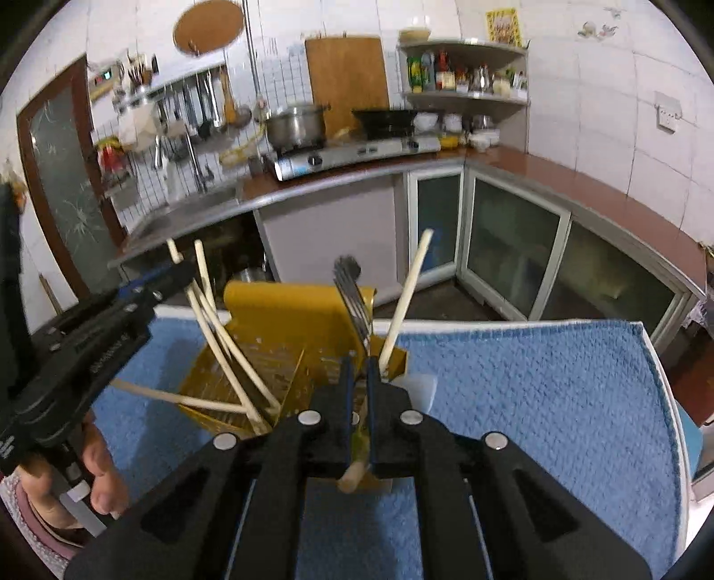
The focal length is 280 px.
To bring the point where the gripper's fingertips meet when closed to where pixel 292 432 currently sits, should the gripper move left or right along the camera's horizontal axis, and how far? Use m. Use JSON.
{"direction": "left", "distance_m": 0.019}

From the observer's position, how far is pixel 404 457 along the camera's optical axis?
0.210 ft

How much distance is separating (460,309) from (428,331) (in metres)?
1.129

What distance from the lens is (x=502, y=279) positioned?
1.169m

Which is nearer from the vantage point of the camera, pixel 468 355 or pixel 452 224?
pixel 468 355

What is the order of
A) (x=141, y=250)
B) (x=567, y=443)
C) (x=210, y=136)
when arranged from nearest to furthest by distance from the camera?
(x=567, y=443) < (x=141, y=250) < (x=210, y=136)

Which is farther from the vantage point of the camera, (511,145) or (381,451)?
(511,145)

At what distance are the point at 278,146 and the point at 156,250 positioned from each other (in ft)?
2.077

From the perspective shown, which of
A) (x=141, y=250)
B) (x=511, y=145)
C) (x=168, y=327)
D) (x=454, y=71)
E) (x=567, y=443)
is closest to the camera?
(x=567, y=443)

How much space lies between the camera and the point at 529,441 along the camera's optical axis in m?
0.210

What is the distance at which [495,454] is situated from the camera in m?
0.057

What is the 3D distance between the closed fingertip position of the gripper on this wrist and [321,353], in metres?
0.070

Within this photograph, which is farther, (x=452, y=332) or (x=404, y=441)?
(x=452, y=332)

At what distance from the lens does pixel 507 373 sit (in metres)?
0.279

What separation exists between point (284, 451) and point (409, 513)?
20.6 centimetres

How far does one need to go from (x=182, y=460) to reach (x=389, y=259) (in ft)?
3.951

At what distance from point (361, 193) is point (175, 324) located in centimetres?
85.6

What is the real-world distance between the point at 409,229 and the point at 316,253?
42.1 centimetres

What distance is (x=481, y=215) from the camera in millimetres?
1142

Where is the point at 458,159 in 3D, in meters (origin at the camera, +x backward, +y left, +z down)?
(-1.049, -0.444, -0.587)

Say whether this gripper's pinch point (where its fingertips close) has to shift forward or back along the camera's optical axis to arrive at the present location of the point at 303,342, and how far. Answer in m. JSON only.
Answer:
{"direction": "forward", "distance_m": 0.062}

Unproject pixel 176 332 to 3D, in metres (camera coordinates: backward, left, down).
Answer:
(-0.385, 0.303, 0.066)

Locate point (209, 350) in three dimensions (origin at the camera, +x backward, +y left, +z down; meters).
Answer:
(-0.189, 0.115, 0.045)

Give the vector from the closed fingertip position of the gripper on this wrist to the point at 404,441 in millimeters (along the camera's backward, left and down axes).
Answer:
(59, -12, 6)

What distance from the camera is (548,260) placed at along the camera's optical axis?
85.2cm

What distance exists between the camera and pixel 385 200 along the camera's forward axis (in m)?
1.117

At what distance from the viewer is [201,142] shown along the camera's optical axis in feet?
3.413
